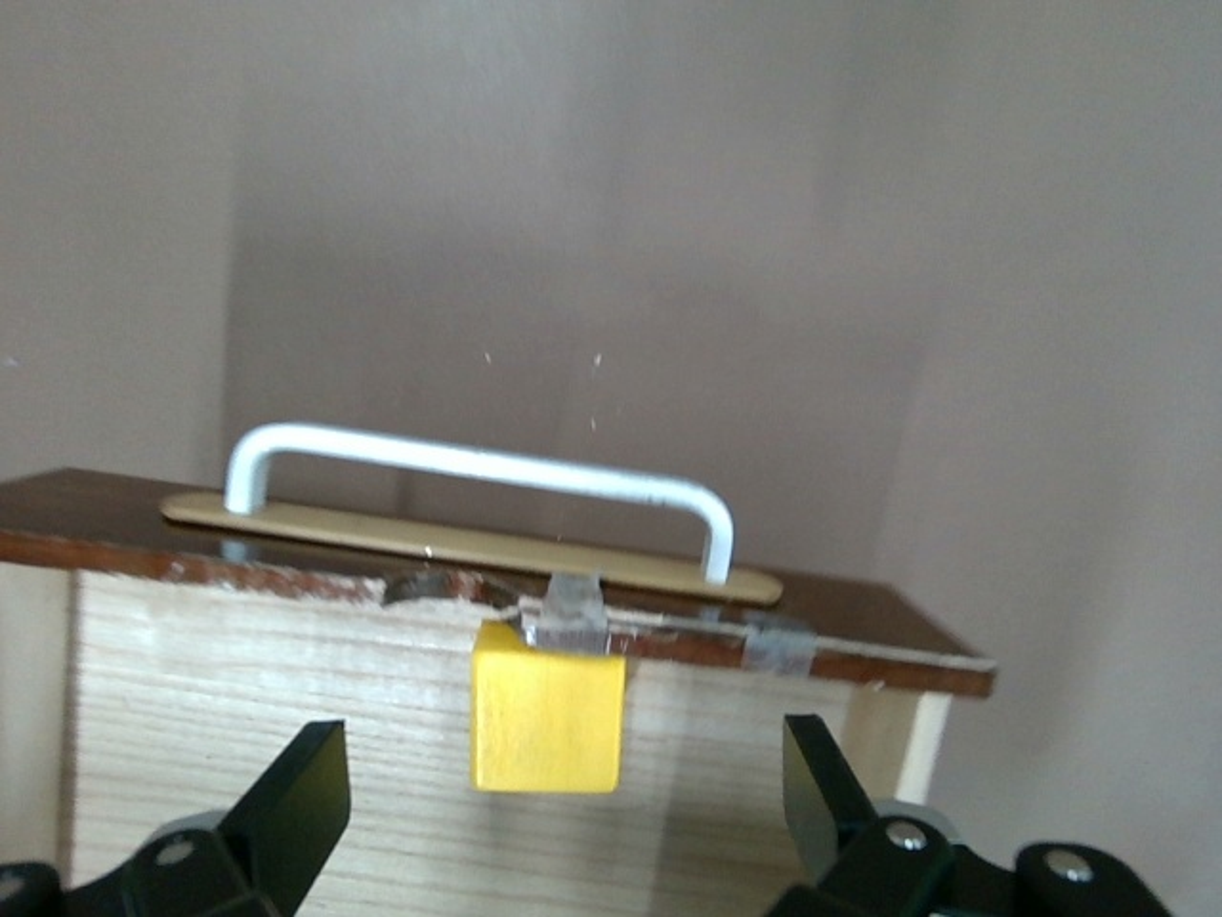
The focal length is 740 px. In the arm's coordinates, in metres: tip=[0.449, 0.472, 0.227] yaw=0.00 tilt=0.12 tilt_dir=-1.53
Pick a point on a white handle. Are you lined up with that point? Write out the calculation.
White handle: at (409, 453)
Spot straight below the gripper: (573, 645)
Offset right in the image ~ -0.051 m
Offset up in the image ~ 0.046 m
Image right, in the arm's axes = (cos(yaw), sin(yaw)) = (cos(0.00), sin(0.00)) = (1.000, 0.000)
Image up, in the arm's axes = (-sin(yaw), cos(yaw)) = (0.000, 1.000)
Move = offset right * image right + offset up * image up = -0.051 * (1.000, 0.000) + 0.046 * (0.000, 1.000) = (-0.051, 0.046) m
Goal = tip + move = (0.449, 0.472) + (-0.051, 0.046) = (0.398, 0.518) m
Distance to move = sqrt((-0.051)**2 + 0.046**2) = 0.069 m
Lined up (within 0.02 m)? 0.069 >= 0.02, so no
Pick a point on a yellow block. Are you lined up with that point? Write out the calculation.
Yellow block: at (545, 707)
Spot straight below the gripper: (573, 645)
Offset right in the image ~ -0.010 m
Offset up in the image ~ -0.028 m
Image right, in the arm's axes = (cos(yaw), sin(yaw)) = (cos(0.00), sin(0.00)) = (1.000, 0.000)
Image up, in the arm's axes = (-sin(yaw), cos(yaw)) = (0.000, 1.000)
Move = offset right * image right + offset up * image up = -0.010 * (1.000, 0.000) + (-0.028) * (0.000, 1.000) = (-0.010, -0.028) m
Goal = tip + move = (0.449, 0.472) + (-0.010, -0.028) = (0.439, 0.444) m
Distance to move = sqrt((-0.010)**2 + (-0.028)**2) = 0.030 m
Lined up (within 0.02 m)? 0.030 >= 0.02, so no
